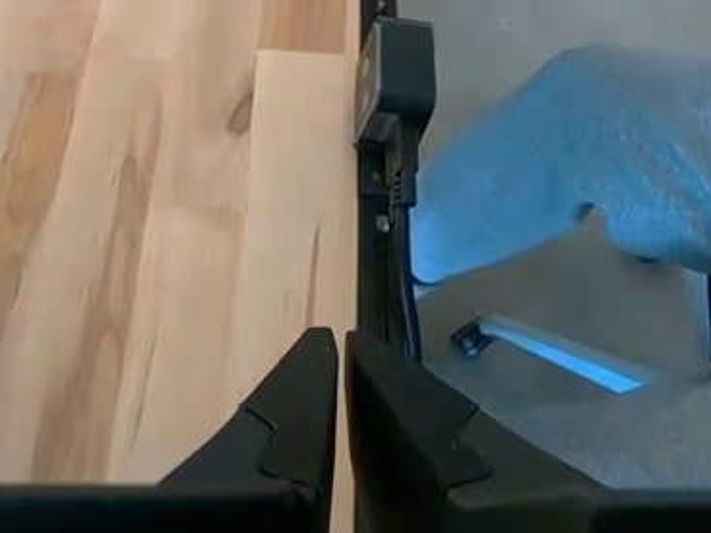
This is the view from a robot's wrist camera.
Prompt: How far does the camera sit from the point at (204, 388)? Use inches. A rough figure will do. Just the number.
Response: 10

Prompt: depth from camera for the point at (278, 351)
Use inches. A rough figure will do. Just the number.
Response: 11

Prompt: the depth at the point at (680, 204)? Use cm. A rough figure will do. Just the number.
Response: 57

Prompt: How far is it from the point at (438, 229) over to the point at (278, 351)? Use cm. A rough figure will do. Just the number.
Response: 59

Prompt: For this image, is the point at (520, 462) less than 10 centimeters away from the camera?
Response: yes

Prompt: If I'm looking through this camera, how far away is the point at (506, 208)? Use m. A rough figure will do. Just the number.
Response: 0.73

